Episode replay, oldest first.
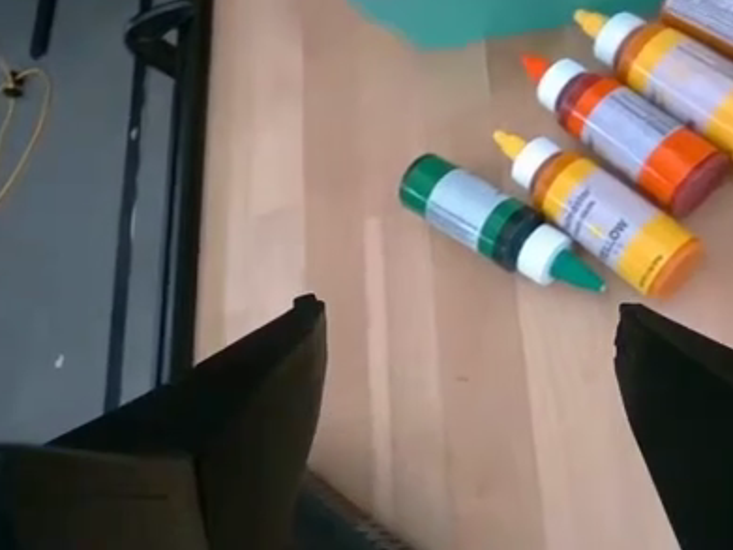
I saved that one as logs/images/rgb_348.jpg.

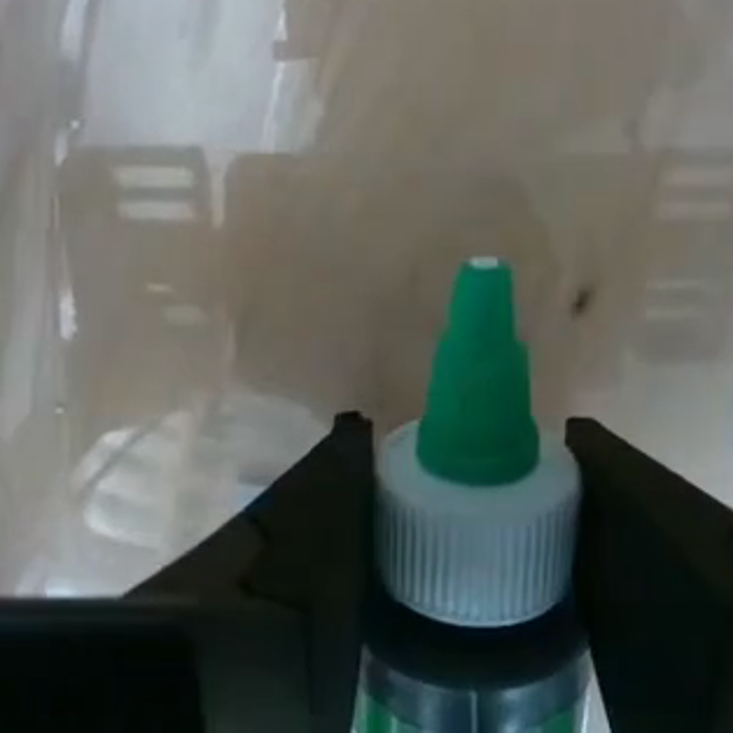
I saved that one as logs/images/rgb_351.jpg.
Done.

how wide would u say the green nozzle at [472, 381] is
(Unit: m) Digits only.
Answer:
0.011
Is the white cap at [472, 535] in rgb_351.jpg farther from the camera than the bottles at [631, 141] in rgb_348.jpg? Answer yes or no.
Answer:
no
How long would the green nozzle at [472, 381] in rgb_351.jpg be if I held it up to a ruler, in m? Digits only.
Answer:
0.026
